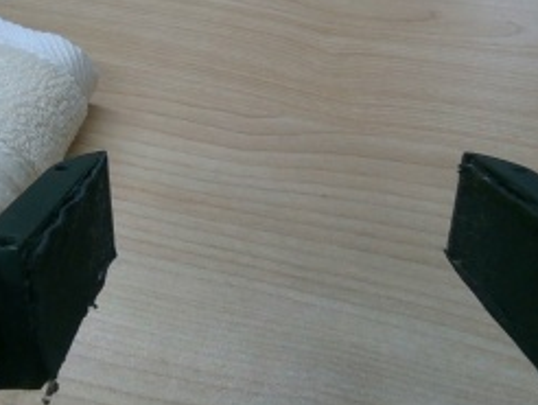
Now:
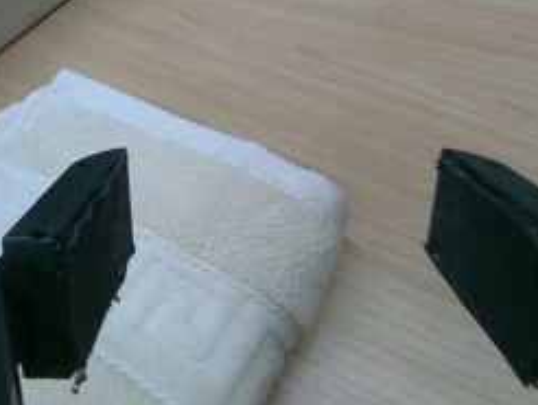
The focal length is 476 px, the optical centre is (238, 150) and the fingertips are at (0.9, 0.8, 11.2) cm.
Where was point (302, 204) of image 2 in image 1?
[32, 56]
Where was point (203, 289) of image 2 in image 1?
out of view
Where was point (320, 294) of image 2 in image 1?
[55, 137]
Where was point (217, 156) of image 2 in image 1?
out of view
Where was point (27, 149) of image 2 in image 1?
out of view
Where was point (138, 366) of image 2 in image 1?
out of view
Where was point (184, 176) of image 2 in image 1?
out of view
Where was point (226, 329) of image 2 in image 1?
out of view
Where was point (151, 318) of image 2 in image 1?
out of view
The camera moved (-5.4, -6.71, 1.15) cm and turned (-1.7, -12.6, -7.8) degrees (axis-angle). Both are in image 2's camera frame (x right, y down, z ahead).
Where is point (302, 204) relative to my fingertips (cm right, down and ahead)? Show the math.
Match in image 1: (32, 56)
Lens distortion: small
With the camera's turn undone = (32, 56) rotated by (1.7, 12.6, 7.8) degrees = (160, 29)
Disparity in y = 29 - 204 = -175 px
Pixels from centre = 29 - 150 = -121 px
Depth = (focal length × move down - pixels from centre × move ahead) / disparity = (476 × (-6.71) - (-121) × 1.15) / (-175) = (-3193.96 - (-139.15)) / (-175) = -3054.81 / (-175) = 17.5 cm
Right of the camera = (x - centre x) × depth / focal length = (302 - 238) × 17.5 / 476 = 2.4 cm
Down from the camera = (y - centre y) × depth / focal length = (204 - 150) × 17.5 / 476 = 2.0 cm
Offset = (right, down, depth) - fingertips = (2.4, 2.0, 17.5) - (0.9, 0.8, 11.2) = (1.5, 1.2, 6.3) cm
If I closed now, would that point be between the fingertips? no
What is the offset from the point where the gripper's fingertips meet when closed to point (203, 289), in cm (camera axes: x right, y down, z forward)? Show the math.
Match in image 1: out of view, so can't triangulate
Depth by eye ≈ 15.9 cm
Right of the camera = (x - centre x) × depth / focal length = (203 - 238) × 15.9 / 476 = -1.2 cm
Down from the camera = (y - centre y) × depth / focal length = (289 - 150) × 15.9 / 476 = 4.6 cm
Offset = (right, down, depth) - fingertips = (-1.2, 4.6, 15.9) - (0.9, 0.8, 11.2) = (-2.1, 3.8, 4.7) cm
If I closed now, would that point be between the fingertips? no
